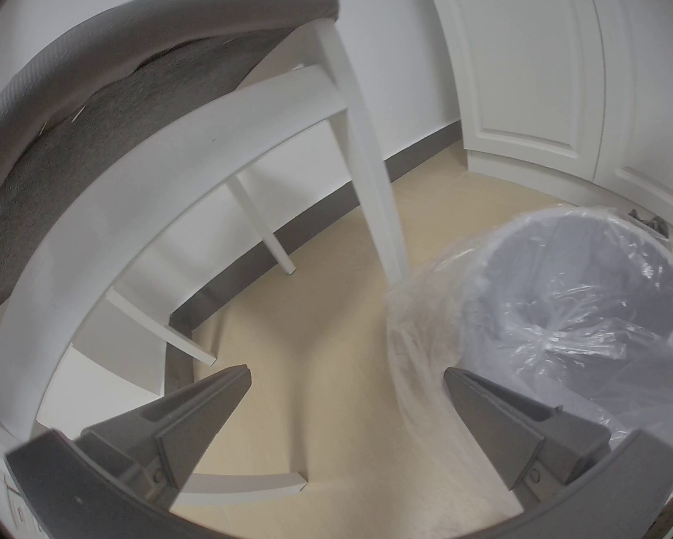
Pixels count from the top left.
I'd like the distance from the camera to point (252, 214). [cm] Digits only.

47.1

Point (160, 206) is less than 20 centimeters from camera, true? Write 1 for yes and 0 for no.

1

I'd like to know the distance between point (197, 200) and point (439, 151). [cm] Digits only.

101.3

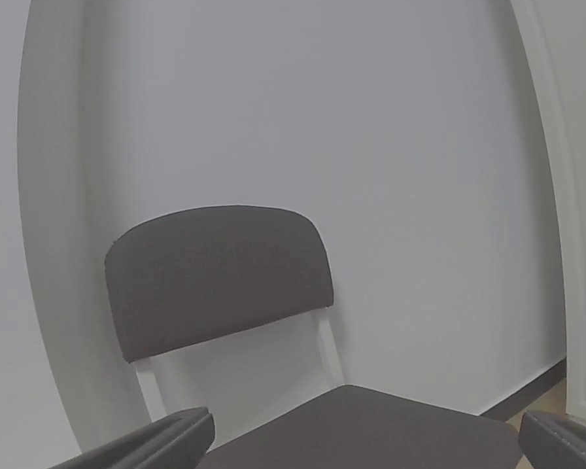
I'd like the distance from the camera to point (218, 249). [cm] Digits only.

54.6

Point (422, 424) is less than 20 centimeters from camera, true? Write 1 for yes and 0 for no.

0

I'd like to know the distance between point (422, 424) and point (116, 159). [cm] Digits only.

71.5

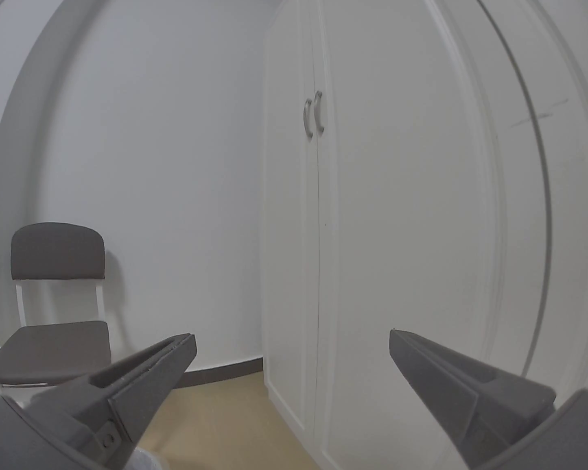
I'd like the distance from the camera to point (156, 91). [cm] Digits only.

76.4

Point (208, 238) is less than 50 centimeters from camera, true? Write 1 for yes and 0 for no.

0

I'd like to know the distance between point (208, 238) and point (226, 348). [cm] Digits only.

56.6

